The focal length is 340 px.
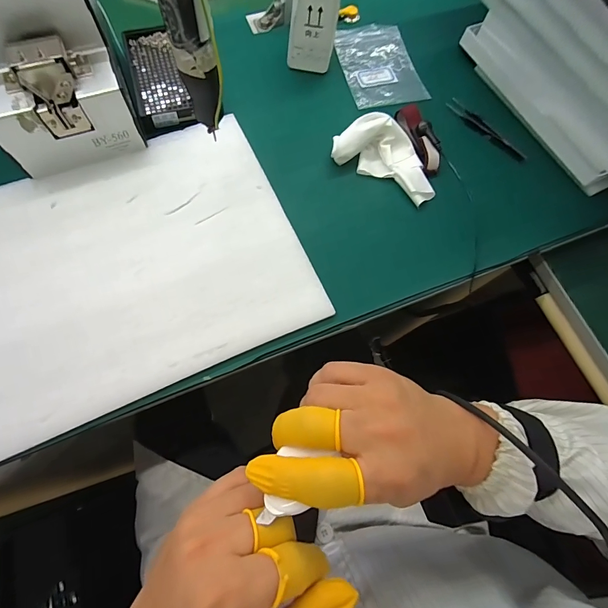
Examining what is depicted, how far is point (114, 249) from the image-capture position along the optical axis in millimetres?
324

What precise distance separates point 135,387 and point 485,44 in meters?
0.565

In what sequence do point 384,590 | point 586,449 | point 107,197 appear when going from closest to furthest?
point 586,449 → point 384,590 → point 107,197

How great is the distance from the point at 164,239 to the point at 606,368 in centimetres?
49.2

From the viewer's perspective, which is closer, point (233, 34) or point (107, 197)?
point (107, 197)

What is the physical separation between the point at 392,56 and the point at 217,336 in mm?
435

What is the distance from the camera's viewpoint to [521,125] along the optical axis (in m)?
0.441

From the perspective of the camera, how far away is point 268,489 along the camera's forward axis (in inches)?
7.19

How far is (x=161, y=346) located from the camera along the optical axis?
0.300 meters

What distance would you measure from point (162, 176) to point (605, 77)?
0.442 m

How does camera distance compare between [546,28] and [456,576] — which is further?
[546,28]

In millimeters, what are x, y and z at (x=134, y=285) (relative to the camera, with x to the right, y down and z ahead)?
(-164, -18, 316)

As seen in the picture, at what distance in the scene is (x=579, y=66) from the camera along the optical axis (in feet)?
1.170

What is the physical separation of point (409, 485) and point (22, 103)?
1.376 ft

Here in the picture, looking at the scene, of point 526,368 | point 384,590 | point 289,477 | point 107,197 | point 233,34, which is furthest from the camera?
point 526,368

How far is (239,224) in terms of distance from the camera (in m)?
0.347

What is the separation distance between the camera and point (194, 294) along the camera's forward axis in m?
0.318

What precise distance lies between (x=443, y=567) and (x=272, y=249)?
30.8cm

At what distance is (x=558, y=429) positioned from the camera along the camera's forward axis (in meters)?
0.257

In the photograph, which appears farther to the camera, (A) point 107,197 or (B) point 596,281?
(B) point 596,281

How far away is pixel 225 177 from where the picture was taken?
35.9 centimetres

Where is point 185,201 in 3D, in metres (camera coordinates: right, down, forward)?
(-0.126, -0.108, 0.348)

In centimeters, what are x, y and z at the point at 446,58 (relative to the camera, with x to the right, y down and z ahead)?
(19.5, -34.2, 48.2)
